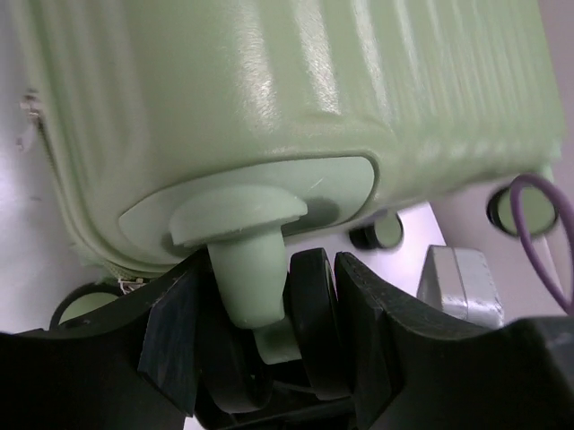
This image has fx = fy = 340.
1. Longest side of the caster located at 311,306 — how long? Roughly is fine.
5 centimetres
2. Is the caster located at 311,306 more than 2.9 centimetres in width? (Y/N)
N
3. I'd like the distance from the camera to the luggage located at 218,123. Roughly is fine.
10 centimetres
